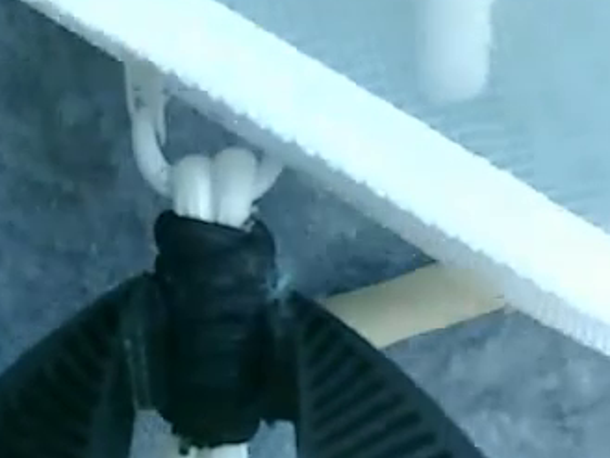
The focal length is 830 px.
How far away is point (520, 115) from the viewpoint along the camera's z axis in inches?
5.82

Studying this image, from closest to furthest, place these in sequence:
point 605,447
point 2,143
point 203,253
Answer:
point 203,253 → point 2,143 → point 605,447

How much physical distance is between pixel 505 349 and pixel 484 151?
0.038 metres

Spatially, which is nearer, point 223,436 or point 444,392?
point 223,436

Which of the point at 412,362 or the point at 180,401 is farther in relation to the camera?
the point at 412,362

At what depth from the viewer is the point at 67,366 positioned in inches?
4.13

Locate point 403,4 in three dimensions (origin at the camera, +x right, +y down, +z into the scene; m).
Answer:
(0.017, -0.038, 0.142)

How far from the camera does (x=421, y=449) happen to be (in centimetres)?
9.5

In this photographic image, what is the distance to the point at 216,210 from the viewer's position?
0.116 metres

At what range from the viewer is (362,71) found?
0.143 m

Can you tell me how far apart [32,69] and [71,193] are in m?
0.023

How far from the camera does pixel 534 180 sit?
0.150 meters

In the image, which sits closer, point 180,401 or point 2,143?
point 180,401

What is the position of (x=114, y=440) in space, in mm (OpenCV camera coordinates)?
(-23, 25, 102)

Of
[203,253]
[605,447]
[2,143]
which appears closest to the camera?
[203,253]

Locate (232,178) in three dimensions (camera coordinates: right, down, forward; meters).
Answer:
(-0.010, -0.007, 0.116)

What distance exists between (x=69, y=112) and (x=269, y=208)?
39 millimetres

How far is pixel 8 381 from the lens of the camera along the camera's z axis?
0.100m

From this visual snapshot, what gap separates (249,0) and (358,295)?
0.181 ft

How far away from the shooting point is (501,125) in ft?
0.484

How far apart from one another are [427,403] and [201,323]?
0.033 metres

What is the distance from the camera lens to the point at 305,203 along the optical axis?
149 millimetres
